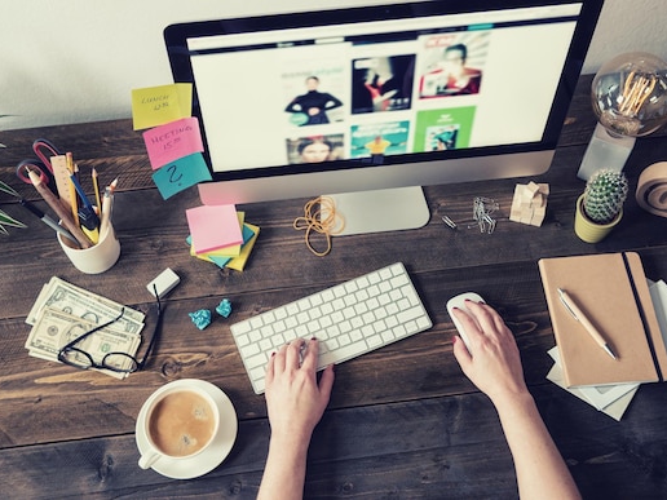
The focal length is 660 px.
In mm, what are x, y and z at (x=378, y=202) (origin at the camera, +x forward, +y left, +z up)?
(1249, -83, 90)

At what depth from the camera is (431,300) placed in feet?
3.79

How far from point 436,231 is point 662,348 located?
1.36 feet

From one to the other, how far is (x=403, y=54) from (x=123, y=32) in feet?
2.03

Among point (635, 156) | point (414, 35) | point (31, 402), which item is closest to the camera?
point (414, 35)

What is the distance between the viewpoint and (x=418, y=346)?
1.11 m

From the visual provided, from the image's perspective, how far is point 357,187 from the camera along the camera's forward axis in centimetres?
115

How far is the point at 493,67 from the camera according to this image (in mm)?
964

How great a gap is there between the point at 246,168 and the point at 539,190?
53 centimetres

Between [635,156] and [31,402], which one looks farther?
[635,156]

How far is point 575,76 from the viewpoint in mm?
989

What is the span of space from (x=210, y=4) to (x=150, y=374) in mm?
677

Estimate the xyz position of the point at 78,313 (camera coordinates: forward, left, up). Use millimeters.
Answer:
(1139, 442, -110)

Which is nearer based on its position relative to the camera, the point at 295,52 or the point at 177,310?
the point at 295,52

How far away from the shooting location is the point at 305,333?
1113 millimetres

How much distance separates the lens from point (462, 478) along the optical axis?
1.01 metres

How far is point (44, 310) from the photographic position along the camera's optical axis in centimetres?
113

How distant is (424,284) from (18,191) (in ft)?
2.62

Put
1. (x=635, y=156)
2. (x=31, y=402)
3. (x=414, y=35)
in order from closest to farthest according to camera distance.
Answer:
(x=414, y=35)
(x=31, y=402)
(x=635, y=156)

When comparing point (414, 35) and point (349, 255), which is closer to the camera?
point (414, 35)

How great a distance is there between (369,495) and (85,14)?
0.97 meters

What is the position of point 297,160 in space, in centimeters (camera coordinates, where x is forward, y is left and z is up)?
(107, 6, 14)

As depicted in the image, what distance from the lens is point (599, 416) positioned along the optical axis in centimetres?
105
